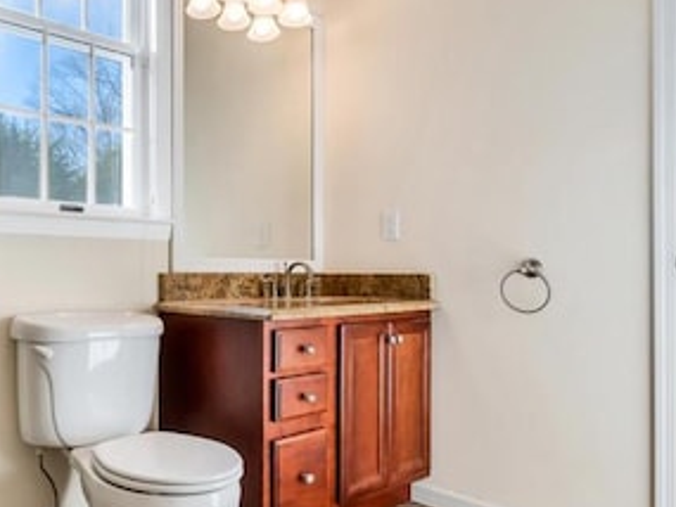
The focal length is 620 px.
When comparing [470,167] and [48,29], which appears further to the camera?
[470,167]

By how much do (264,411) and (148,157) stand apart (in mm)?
971

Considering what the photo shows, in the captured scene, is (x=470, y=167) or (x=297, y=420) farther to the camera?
(x=470, y=167)

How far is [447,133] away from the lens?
2.47m

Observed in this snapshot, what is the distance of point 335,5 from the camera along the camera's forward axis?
9.21 feet

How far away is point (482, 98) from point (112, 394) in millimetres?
1631

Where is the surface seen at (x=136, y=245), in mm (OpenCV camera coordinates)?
(-694, -29, 2033)

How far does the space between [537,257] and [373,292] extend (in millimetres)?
639

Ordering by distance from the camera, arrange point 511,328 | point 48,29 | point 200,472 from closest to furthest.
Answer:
point 200,472 < point 48,29 < point 511,328

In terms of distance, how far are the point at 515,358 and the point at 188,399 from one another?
3.68 ft

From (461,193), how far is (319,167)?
641 millimetres

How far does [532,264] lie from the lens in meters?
2.28

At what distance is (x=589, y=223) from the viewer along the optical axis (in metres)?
2.19

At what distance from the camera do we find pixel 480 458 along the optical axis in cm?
237

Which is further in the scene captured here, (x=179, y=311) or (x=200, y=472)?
(x=179, y=311)

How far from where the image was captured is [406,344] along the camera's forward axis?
2.36 metres

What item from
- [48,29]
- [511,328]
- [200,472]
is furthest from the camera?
[511,328]

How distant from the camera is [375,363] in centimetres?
221

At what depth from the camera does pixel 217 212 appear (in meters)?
2.35

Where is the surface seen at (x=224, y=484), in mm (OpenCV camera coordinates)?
(-278, 555, 1450)

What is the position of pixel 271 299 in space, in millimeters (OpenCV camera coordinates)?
(-272, 180, 2402)

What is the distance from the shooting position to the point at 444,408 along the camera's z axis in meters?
2.46

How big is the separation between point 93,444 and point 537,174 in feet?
5.47
